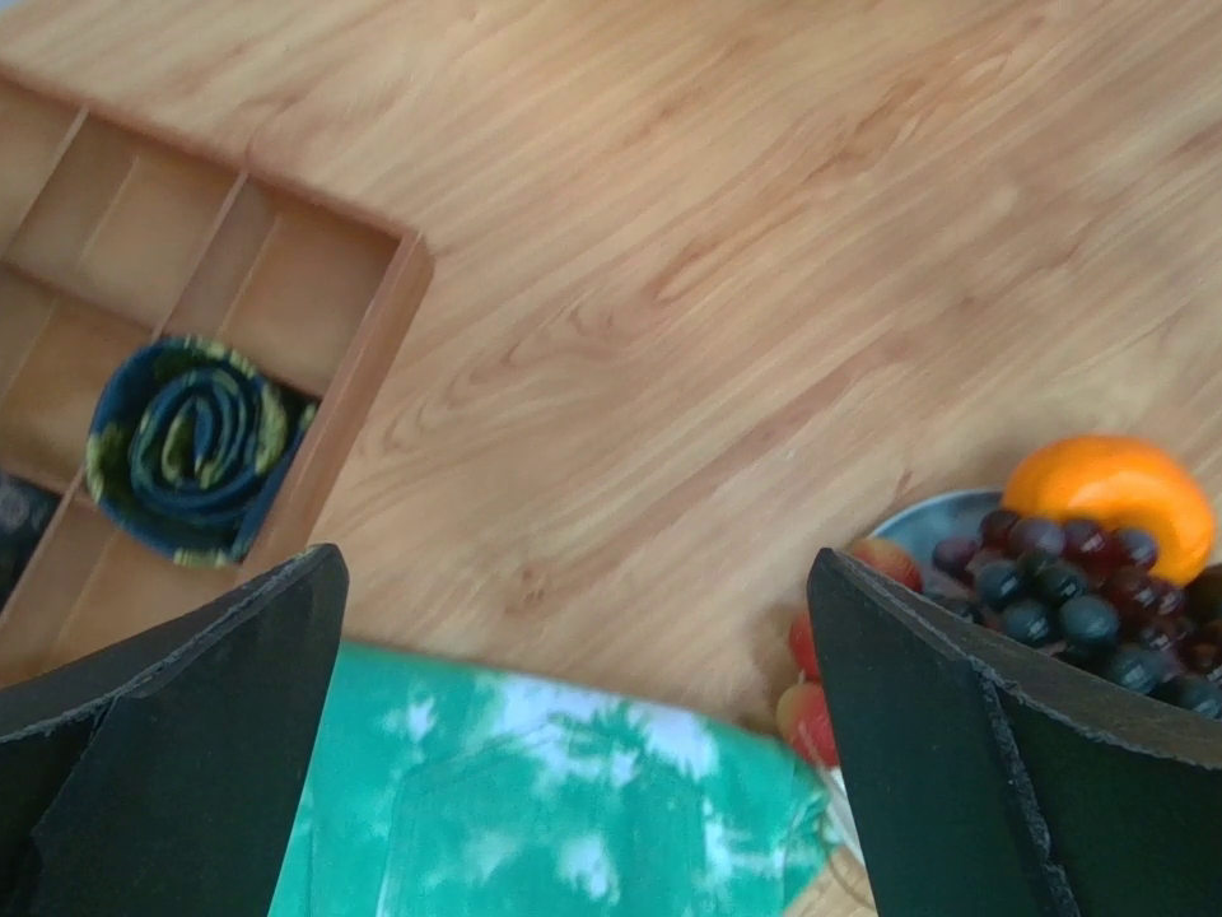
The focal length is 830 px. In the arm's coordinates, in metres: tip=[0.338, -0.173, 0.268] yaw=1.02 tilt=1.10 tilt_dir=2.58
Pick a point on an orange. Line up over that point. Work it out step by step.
Orange: pixel (1109, 479)
Going straight down, the gripper lands at: (570, 627)
Error right in the image ≈ 0.226 m
Error up in the image ≈ 0.059 m
Image right, in the arm's axes = (cos(yaw), sin(yaw)) = (cos(1.02), sin(1.02)) = (0.523, 0.852)
Image up, in the arm's axes = (-sin(yaw), cos(yaw)) = (-0.852, 0.523)
Move = error right × image right + error up × image up = 0.226 × (0.523, 0.852) + 0.059 × (-0.852, 0.523) = (0.068, 0.223) m
New position = tip + move = (0.338, -0.173) + (0.068, 0.223) = (0.406, 0.050) m
Length of the move = √(0.068² + 0.223²) = 0.233 m
Lined up before the move (within 0.02 m)? 0.233 ≥ 0.02, so no
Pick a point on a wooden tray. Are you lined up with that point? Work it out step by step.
Wooden tray: pixel (147, 240)
Going straight down, the gripper lands at: (570, 627)
Error right in the image ≈ -0.221 m
Error up in the image ≈ 0.194 m
Image right, in the arm's axes = (cos(yaw), sin(yaw)) = (cos(1.02), sin(1.02)) = (0.523, 0.852)
Image up, in the arm's axes = (-sin(yaw), cos(yaw)) = (-0.852, 0.523)
Move = error right × image right + error up × image up = -0.221 × (0.523, 0.852) + 0.194 × (-0.852, 0.523) = (-0.281, -0.087) m
New position = tip + move = (0.338, -0.173) + (-0.281, -0.087) = (0.057, -0.260) m
Length of the move = √((-0.281)² + (-0.087)²) = 0.294 m
Lined up (within 0.02 m)? 0.294 ≥ 0.02, so no
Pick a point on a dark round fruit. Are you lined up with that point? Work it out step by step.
Dark round fruit: pixel (1035, 533)
Going straight down, the gripper lands at: (570, 627)
Error right in the image ≈ 0.187 m
Error up in the image ≈ 0.035 m
Image right, in the arm's axes = (cos(yaw), sin(yaw)) = (cos(1.02), sin(1.02)) = (0.523, 0.852)
Image up, in the arm's axes = (-sin(yaw), cos(yaw)) = (-0.852, 0.523)
Move = error right × image right + error up × image up = 0.187 × (0.523, 0.852) + 0.035 × (-0.852, 0.523) = (0.068, 0.178) m
New position = tip + move = (0.338, -0.173) + (0.068, 0.178) = (0.406, 0.005) m
Length of the move = √(0.068² + 0.178²) = 0.191 m
Lined up (within 0.02 m)? 0.191 ≥ 0.02, so no
